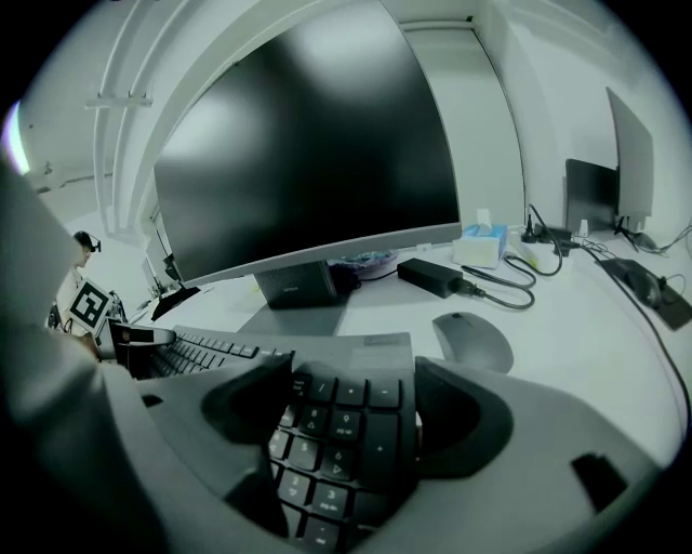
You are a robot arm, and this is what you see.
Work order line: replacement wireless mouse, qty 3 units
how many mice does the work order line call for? It calls for 3 units.
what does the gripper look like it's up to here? The gripper seems to be reaching toward or handling the keyboard on the desk, around its number pad.
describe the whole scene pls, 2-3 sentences A gripper with dark pads is held over a keyboard on a white desk, with a grey mouse to the right and a big dark-screened monitor behind. A black power adapter with its cable and a blue and white tissue box sit near the monitor, and more screens and cables are off to the right. At the left edge there's a person in the background near a black and white square marker.
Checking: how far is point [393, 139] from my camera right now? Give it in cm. ~11.9 cm
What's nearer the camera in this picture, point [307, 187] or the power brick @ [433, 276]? point [307, 187]
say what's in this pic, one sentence A fisheye view from a gripper over a white desk, with a keyboard between its jaws, a mouse beside it and a large monitor behind.
